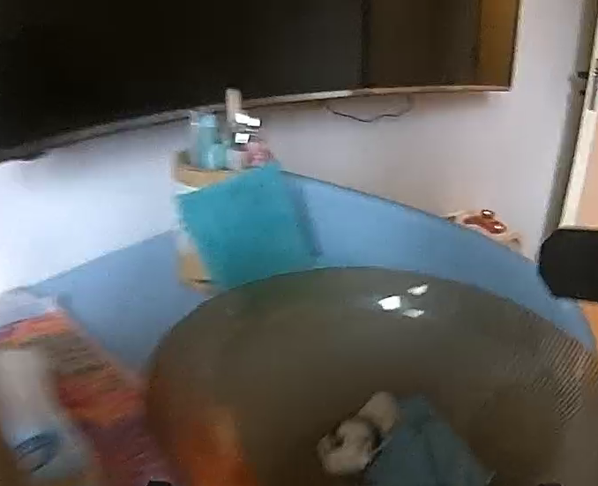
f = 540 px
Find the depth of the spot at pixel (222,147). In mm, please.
About 500 mm.
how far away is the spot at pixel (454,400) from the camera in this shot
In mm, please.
The depth is 347 mm.
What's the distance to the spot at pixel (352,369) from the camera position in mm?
Estimated at 369 mm.
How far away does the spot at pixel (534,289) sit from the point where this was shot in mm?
About 435 mm from the camera.
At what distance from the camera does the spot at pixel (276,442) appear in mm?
Estimated at 314 mm.
